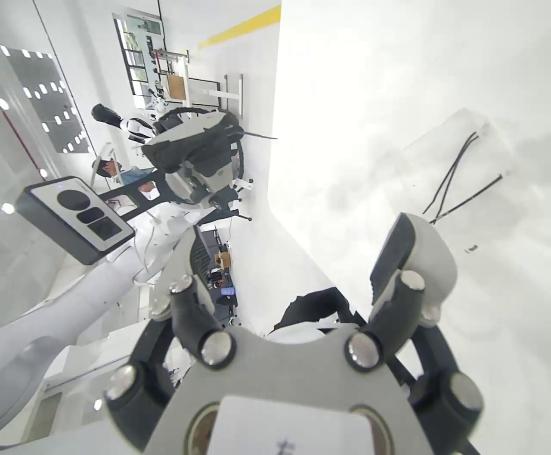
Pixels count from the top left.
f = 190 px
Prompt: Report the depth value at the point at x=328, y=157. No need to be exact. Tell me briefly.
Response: Depth: 34 centimeters.

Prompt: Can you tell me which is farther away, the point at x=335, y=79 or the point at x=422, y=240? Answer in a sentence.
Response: The point at x=335, y=79 is the farther one.

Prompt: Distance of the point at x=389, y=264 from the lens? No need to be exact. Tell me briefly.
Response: Somewhere near 9 centimeters.

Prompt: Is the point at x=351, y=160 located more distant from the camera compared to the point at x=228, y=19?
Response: no

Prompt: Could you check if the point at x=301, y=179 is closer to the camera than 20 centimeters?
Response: no

